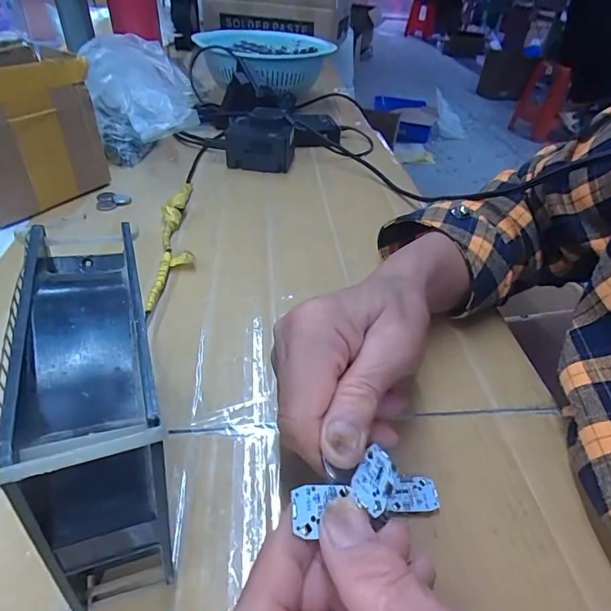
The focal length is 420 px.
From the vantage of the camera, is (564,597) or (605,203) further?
(605,203)

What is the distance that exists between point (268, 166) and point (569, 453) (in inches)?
16.58

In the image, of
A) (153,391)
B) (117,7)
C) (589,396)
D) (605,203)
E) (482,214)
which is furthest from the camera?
(117,7)

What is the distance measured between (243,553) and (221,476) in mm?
40

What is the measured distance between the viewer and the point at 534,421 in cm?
26.4

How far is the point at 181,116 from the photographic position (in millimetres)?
486

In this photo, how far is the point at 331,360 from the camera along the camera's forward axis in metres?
0.19

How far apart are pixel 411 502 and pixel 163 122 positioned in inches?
18.41

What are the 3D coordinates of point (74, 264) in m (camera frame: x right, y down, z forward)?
(-0.101, -0.018, 0.182)

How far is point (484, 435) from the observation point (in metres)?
0.25

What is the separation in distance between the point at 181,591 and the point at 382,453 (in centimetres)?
10.8

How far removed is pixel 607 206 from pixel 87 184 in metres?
0.46

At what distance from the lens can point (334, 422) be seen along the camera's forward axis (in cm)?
18.1

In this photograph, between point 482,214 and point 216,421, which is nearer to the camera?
point 216,421

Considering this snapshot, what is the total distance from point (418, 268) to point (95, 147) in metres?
0.37

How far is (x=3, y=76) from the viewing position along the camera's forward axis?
333 millimetres

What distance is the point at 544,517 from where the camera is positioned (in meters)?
0.22

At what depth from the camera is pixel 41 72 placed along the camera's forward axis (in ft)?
1.17

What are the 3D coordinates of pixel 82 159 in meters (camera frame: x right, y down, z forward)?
(-0.228, -0.149, 0.426)

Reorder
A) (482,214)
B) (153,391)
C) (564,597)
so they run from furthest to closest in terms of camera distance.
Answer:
1. (482,214)
2. (564,597)
3. (153,391)

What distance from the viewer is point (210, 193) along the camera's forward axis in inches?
18.56

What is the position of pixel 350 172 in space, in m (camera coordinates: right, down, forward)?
(0.057, -0.169, 0.531)
